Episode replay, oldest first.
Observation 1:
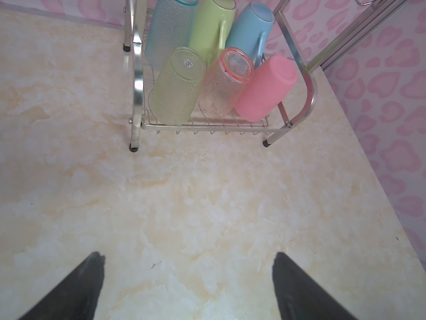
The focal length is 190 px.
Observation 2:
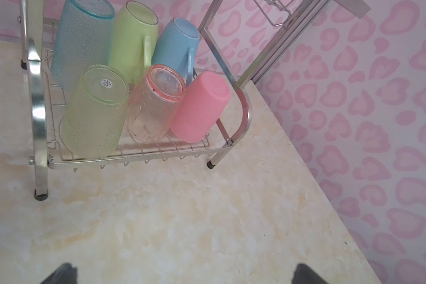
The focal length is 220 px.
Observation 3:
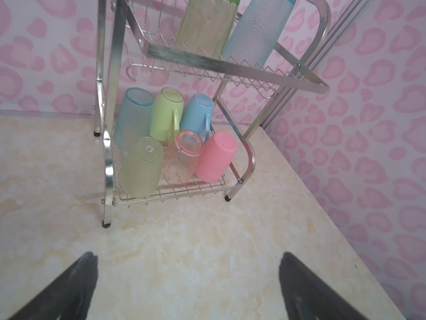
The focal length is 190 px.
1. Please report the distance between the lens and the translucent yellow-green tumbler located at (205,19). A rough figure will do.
The z-distance from the camera to the translucent yellow-green tumbler located at (205,19) is 271 mm.
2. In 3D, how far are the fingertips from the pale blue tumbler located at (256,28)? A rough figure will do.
The Euclidean distance from the gripper fingertips to the pale blue tumbler located at (256,28) is 338 mm.
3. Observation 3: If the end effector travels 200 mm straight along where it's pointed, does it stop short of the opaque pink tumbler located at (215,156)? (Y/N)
Y
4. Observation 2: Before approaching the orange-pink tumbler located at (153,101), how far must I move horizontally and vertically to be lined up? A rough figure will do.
Centering the claw on the orange-pink tumbler located at (153,101) means moving it 35 mm left and 3 mm up.
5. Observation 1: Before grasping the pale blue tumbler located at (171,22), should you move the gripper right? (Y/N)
N
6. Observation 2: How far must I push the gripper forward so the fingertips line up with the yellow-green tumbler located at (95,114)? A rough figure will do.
The yellow-green tumbler located at (95,114) lies ahead of the gripper tips, along the gripper axis, by 177 mm.
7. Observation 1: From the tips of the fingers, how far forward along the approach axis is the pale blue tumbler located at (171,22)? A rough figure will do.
For the fingertips to be even with the pale blue tumbler located at (171,22), the arm must advance 287 mm.
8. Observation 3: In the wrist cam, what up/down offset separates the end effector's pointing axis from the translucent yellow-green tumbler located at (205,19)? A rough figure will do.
The gripper's vertical error to the translucent yellow-green tumbler located at (205,19), expressed in its own frame, is 126 mm up.
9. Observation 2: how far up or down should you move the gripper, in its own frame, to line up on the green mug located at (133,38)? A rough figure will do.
Relative to where the jaws point in the wrist view, the green mug located at (133,38) is 74 mm up.
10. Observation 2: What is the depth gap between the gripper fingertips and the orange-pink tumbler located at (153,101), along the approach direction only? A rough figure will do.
Only counting the approach direction, the orange-pink tumbler located at (153,101) is forward of the fingertip plane by 242 mm.
